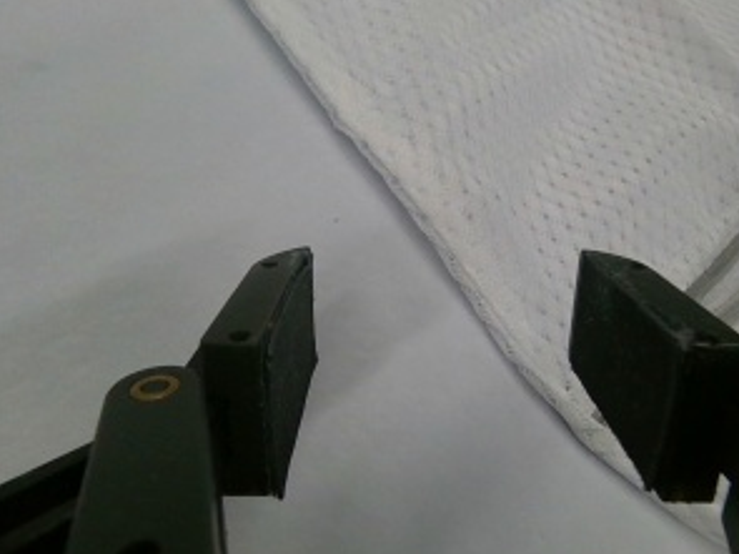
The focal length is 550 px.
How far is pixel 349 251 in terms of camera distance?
14.4 centimetres

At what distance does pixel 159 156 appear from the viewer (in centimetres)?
13.8

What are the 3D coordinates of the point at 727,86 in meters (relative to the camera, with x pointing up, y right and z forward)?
(0.071, 0.134, 0.197)

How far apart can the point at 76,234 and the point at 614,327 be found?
11.5 centimetres

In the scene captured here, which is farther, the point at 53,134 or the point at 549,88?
the point at 549,88

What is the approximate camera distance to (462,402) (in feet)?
0.458

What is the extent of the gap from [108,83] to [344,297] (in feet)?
0.264

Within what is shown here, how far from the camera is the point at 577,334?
3.97 inches

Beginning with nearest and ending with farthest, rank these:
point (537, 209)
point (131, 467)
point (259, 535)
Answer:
point (131, 467), point (259, 535), point (537, 209)

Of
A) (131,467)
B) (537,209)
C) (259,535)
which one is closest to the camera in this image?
(131,467)

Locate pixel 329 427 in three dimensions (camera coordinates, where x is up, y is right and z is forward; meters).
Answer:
(-0.035, -0.009, 0.128)

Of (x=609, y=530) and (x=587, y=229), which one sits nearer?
(x=609, y=530)

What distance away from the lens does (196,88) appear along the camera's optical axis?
147 mm

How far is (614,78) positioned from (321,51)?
4.13 inches

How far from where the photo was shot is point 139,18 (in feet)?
0.487

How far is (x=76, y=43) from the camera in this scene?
14.1 centimetres

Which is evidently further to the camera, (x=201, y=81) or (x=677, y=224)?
(x=677, y=224)

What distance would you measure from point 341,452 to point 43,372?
6.6cm

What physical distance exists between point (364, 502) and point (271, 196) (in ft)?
0.259

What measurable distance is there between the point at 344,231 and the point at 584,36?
121 millimetres

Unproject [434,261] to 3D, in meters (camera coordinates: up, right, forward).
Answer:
(0.004, 0.018, 0.150)

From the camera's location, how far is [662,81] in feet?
0.629

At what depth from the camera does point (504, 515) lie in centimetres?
13.3
